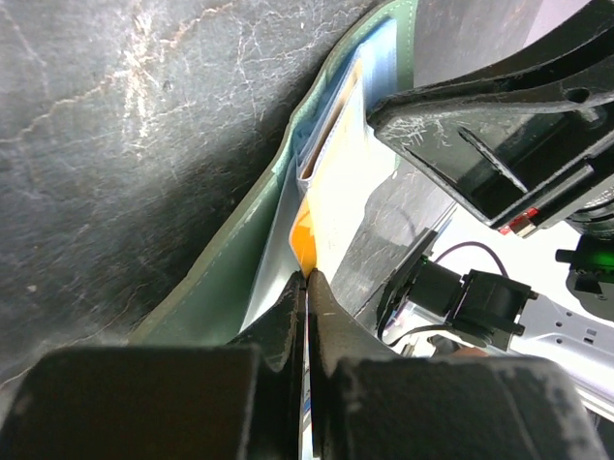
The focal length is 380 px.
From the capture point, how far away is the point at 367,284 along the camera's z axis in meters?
0.35

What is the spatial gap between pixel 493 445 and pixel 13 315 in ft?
0.28

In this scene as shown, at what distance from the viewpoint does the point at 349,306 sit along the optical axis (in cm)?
32.6

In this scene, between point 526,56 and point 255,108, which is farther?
point 526,56

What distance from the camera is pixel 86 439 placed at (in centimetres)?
2.9

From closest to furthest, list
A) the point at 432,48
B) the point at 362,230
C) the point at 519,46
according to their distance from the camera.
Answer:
1. the point at 432,48
2. the point at 362,230
3. the point at 519,46

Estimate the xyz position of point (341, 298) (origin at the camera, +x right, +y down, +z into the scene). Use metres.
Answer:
(0.026, 0.053, 0.290)

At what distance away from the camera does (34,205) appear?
0.07 m

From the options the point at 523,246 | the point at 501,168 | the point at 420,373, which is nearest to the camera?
the point at 420,373

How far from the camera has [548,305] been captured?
0.42 metres

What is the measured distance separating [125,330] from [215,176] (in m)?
0.05

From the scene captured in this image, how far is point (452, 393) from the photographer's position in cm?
3.1

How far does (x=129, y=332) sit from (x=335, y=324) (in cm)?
5.8

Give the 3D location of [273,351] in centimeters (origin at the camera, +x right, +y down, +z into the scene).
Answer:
(-0.7, 2.4, 7.7)

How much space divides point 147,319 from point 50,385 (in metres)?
0.08

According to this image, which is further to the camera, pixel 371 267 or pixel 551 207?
pixel 371 267

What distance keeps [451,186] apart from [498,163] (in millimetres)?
22

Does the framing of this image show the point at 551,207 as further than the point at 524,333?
No

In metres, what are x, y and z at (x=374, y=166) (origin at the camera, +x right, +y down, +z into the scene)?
(0.033, -0.032, 0.187)

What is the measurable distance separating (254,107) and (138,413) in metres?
0.09

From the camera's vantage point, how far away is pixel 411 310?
512 mm

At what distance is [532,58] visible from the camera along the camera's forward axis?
0.17 meters

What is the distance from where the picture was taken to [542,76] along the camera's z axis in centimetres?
16.6
